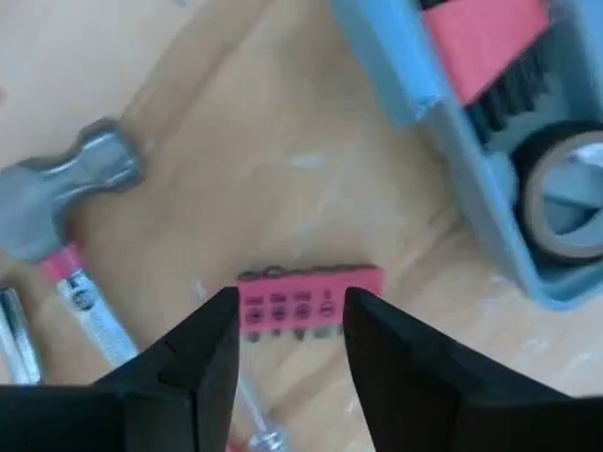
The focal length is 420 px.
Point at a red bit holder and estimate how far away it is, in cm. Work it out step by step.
Position in the image: (292, 298)
Opposite edges: (310, 268), (312, 331)
Span in the image = sqrt((312 - 310)^2 + (331 - 268)^2) = 63 px
True span: about 2.1 cm
Depth = focal length * true span / span in the image = 420 * 2.1 / 63 = 14.0 cm
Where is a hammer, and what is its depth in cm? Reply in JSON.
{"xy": [8, 219], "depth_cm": 11.4}
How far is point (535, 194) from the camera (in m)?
0.130
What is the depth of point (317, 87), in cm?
13.3
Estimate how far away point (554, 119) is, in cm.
13.3
